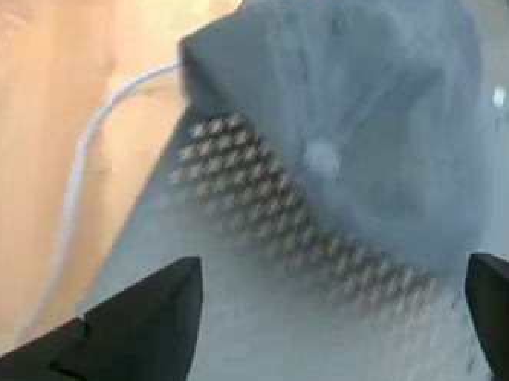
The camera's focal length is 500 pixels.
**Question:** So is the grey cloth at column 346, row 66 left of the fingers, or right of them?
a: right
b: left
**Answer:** a: right

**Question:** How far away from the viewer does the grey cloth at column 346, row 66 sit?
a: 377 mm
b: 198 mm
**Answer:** b: 198 mm

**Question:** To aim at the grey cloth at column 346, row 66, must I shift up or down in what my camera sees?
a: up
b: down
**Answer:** a: up

